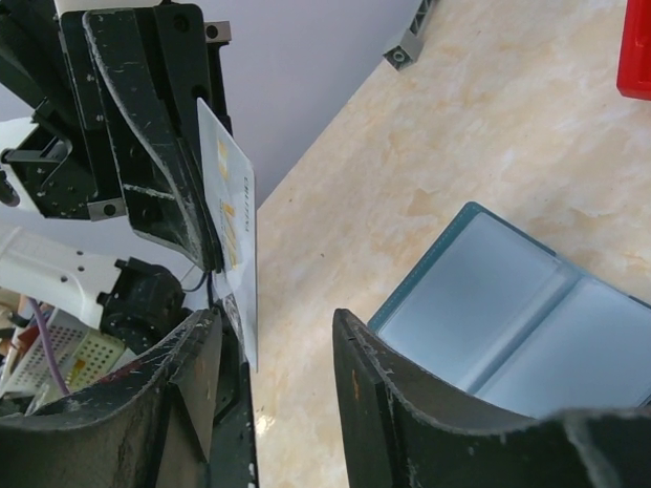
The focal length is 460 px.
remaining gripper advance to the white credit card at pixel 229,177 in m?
0.028 m

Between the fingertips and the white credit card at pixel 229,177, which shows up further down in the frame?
the fingertips

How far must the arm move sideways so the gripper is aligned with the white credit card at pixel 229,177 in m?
left 0.014 m

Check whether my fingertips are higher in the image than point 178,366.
yes

